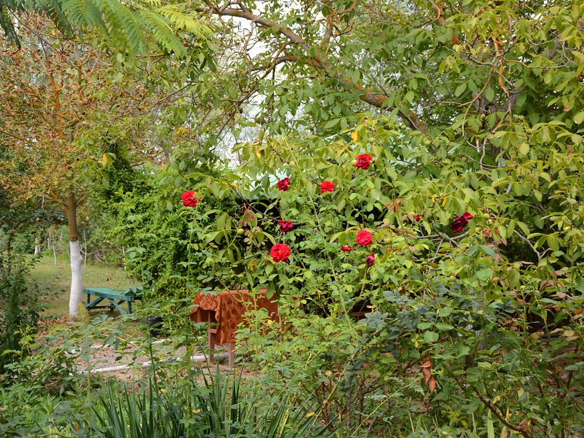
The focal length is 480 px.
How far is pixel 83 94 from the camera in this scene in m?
7.32

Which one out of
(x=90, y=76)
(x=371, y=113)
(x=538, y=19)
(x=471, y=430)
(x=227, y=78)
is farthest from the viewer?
(x=90, y=76)

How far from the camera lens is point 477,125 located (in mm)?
3469

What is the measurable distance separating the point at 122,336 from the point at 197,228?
841mm

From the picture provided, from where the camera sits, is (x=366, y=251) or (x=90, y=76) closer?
(x=366, y=251)

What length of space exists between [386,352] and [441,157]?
5.52 ft

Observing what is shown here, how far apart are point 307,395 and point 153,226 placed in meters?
4.60

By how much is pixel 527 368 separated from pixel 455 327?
37cm

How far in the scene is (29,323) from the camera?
159 inches

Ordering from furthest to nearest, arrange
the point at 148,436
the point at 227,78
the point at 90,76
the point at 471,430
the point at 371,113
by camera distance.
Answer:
the point at 90,76, the point at 227,78, the point at 371,113, the point at 471,430, the point at 148,436

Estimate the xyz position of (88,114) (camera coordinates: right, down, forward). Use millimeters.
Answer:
(-2814, -1450, 6656)

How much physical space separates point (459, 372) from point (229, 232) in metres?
1.26

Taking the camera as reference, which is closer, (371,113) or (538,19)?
(371,113)

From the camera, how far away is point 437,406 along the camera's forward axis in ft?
7.27

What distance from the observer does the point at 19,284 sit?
4.11 m

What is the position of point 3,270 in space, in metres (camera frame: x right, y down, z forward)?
(-2.66, 0.48, 4.43)

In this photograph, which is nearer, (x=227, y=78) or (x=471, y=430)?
(x=471, y=430)

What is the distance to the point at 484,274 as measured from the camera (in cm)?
187

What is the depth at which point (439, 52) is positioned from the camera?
394 centimetres

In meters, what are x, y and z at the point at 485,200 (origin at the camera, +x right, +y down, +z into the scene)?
(1.05, -0.10, 2.59)

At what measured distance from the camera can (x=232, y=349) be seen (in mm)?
4958

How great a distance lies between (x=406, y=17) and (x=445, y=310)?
4.24 meters

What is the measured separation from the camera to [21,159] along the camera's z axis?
711cm
